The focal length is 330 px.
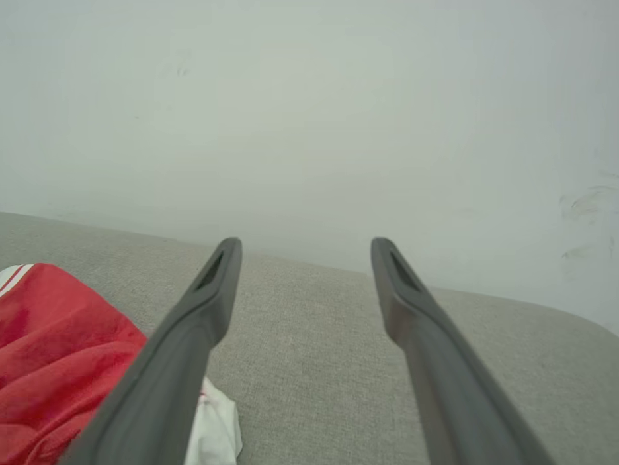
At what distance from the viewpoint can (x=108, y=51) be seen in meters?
0.584

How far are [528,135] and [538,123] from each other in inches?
0.85

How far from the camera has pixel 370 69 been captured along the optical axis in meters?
0.523

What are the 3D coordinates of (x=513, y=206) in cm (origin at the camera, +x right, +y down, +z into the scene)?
(35.4, -4.4, 56.2)

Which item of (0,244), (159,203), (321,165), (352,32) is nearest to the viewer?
(0,244)

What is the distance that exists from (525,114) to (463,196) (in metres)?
0.155

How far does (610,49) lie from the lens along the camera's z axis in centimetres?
45.7

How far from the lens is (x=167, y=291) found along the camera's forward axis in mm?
354

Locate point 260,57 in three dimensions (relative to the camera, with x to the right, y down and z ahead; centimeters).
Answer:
(-8.3, -29.9, 54.4)

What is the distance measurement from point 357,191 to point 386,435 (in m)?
0.430

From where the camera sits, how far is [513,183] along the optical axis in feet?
1.801

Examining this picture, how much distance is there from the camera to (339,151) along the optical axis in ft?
1.898

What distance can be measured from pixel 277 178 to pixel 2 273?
16.60 inches

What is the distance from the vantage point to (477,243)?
59.6cm

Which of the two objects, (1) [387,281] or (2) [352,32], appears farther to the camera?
(2) [352,32]

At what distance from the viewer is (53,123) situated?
2.156 feet

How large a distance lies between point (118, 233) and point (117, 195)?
9.31 inches

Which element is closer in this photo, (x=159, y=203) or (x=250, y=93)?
(x=250, y=93)

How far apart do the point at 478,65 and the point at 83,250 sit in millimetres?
638

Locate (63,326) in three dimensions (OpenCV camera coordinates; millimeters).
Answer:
(-183, 70, 232)

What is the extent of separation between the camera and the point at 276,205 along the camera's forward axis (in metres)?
0.636

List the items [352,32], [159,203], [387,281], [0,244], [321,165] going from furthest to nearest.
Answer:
[159,203]
[321,165]
[352,32]
[0,244]
[387,281]

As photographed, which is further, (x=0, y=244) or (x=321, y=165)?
(x=321, y=165)
